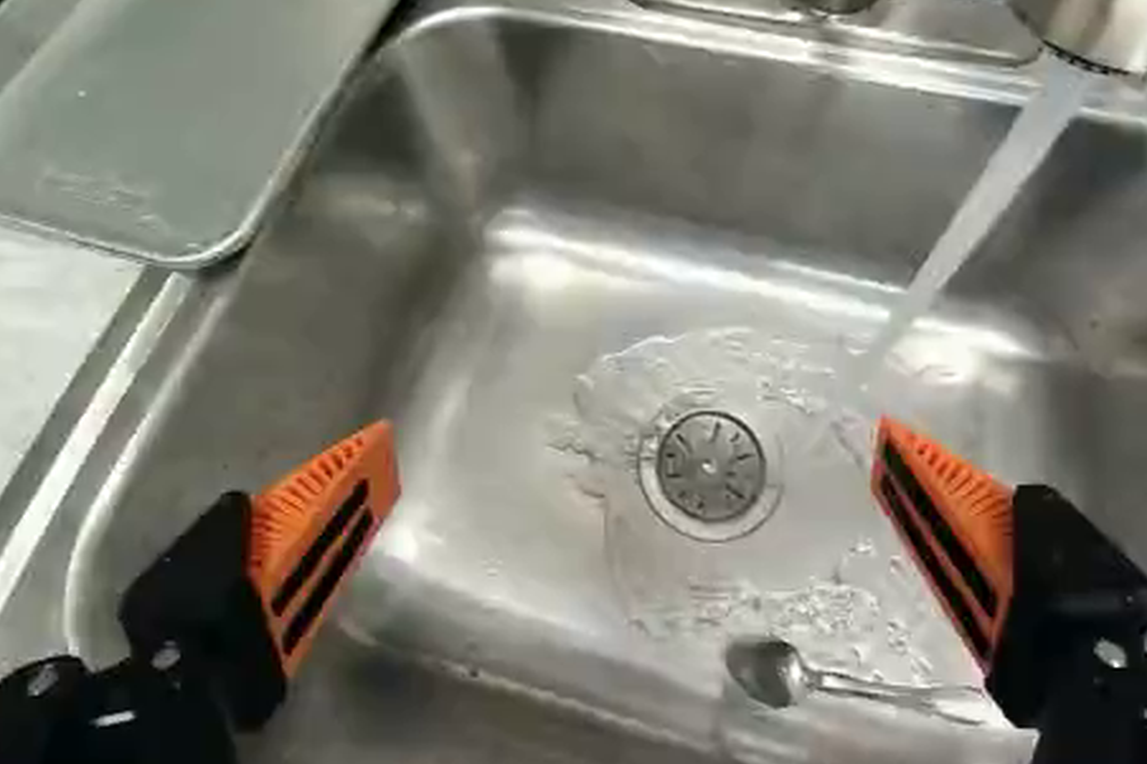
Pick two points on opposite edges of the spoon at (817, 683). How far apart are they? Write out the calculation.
True size ≈ 16.1 cm
Edges: (726, 661), (972, 722)
Size in the image = √((972 - 726)² + (722 - 661)²) = 253 px
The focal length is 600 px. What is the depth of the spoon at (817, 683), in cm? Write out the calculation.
Distance = focal length × true size / size in the image = 600 × 16.1 / 253 = 38.2 cm
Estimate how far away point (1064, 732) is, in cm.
9.1
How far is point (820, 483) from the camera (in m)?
0.455
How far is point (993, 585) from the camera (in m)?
0.121
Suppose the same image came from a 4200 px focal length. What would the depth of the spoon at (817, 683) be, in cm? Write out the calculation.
Distance = focal length × true size / size in the image = 4200 × 16.1 / 253 = 267.3 cm
